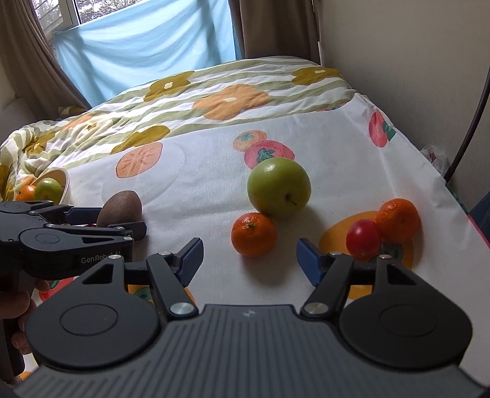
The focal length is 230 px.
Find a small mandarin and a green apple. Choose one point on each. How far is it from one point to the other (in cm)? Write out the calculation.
Small mandarin: pixel (253, 234), depth ≈ 17.0 cm
Green apple: pixel (279, 191), depth ≈ 18.0 cm
Gap across the image ≈ 3.8 cm
Depth gap = 18.0 - 17.0 = 1.0 cm
Distance = √(gap across the image² + depth gap²) = √(3.8² + 1.0²) = 3.9 cm
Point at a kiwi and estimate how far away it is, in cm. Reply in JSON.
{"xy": [121, 210], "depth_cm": 20.0}
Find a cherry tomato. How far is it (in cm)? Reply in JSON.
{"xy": [363, 239], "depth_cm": 15.8}
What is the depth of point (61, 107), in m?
1.25
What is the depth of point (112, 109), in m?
1.01
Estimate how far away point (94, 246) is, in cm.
12.0
